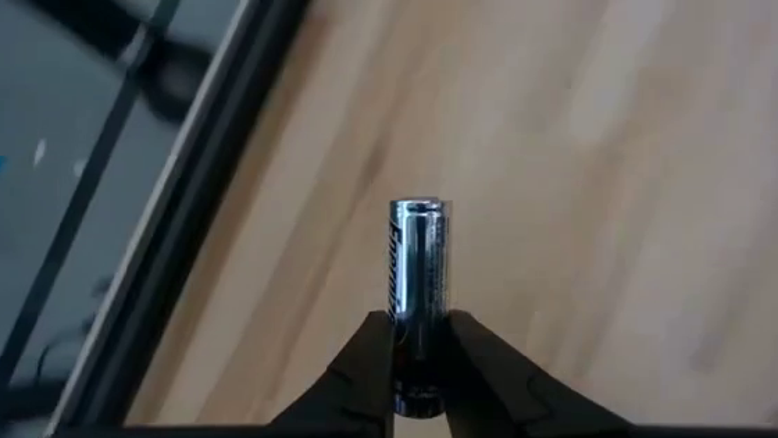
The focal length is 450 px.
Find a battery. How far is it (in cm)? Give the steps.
Pixel: (418, 214)
Edge pixels: (414, 417), (420, 198)
Apparent size = √((420 − 414)² + (417 − 198)²) = 219 px
Physical size ≈ 4.5 cm
Distance from the camera = focal length × physical size / apparent size = 450 × 4.5 / 219 = 9.2 cm
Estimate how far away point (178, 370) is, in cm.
21.9
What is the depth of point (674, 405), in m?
0.17
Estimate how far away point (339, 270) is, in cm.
20.5
